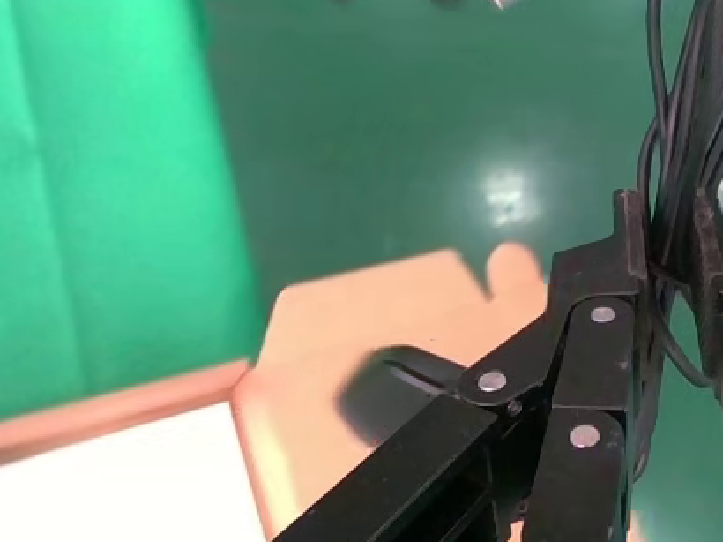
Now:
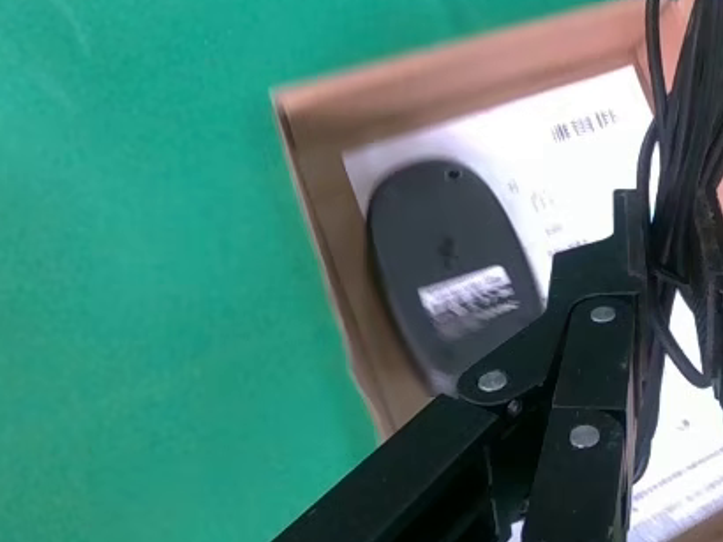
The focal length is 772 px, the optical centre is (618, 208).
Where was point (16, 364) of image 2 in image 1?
out of view
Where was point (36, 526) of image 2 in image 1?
out of view
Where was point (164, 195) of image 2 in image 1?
out of view
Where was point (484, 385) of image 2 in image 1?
on the gripper
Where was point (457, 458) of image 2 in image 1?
on the gripper
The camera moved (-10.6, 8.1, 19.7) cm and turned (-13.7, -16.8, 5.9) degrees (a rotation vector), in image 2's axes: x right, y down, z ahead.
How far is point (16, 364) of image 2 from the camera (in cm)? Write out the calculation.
Same point in image 1: out of view, so can't triangulate
Depth by eye ≈ 28.9 cm
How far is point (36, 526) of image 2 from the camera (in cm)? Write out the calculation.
Same point in image 1: out of view, so can't triangulate
Depth by eye ≈ 27.8 cm
